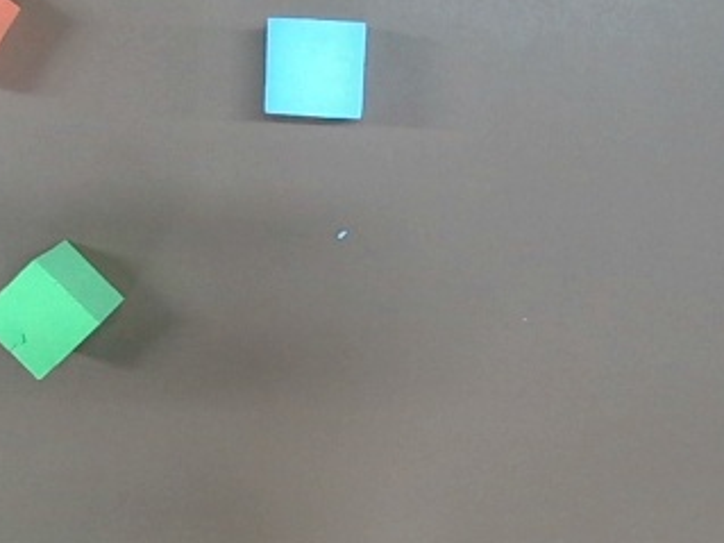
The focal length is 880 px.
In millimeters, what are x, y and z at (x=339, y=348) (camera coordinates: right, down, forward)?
(-16, 57, 644)

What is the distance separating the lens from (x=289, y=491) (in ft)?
2.199

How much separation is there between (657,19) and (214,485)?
0.462 meters

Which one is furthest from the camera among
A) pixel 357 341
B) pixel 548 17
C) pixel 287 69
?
pixel 357 341

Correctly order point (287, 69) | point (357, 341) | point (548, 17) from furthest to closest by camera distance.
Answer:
point (357, 341)
point (548, 17)
point (287, 69)

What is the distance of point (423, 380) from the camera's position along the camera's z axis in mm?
648

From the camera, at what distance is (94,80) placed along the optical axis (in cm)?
60.3

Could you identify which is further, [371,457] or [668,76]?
[371,457]

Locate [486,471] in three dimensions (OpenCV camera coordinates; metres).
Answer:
(0.095, 0.151, 0.664)

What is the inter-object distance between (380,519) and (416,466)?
2.03 inches

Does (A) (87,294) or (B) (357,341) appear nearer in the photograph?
(A) (87,294)

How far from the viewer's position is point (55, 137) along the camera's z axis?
61.3 centimetres

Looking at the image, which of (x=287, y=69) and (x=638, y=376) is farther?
(x=638, y=376)

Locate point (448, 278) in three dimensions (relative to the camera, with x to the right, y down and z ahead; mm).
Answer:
(62, 5, 630)

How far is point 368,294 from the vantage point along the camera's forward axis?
63.4 centimetres

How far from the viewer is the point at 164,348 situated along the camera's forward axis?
64.6 centimetres

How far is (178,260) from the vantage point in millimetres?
631

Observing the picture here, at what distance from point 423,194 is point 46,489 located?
14.40 inches

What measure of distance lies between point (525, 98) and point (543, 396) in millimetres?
217

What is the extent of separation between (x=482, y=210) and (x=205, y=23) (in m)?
0.228

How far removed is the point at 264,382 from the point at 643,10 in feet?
1.221

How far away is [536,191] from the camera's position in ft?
2.019

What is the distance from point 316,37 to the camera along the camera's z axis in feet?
1.765
